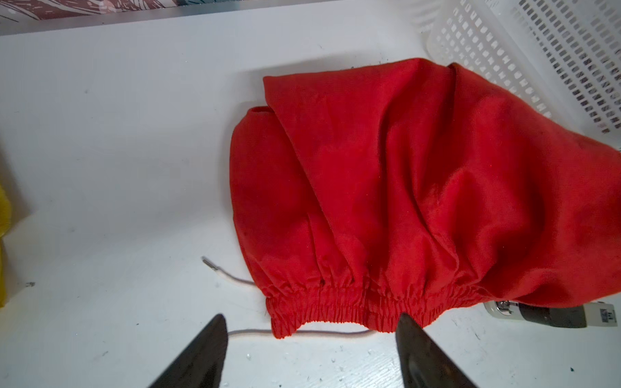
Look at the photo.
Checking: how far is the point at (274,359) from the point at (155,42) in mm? 367
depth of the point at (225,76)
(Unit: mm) 290
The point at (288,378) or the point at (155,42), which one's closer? point at (288,378)
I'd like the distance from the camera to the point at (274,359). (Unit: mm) 225
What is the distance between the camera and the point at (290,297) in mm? 212
